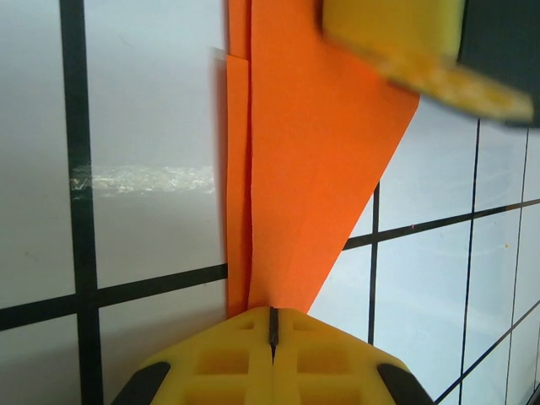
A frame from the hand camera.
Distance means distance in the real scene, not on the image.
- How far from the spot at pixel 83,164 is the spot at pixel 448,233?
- 0.171 meters
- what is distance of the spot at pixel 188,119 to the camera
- 0.077 meters
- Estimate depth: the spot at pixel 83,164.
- 0.064 meters
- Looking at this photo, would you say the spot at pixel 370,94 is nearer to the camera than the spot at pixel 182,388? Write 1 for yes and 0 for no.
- 0
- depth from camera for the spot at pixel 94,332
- 0.068 meters
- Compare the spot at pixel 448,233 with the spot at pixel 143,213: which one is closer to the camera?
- The spot at pixel 143,213
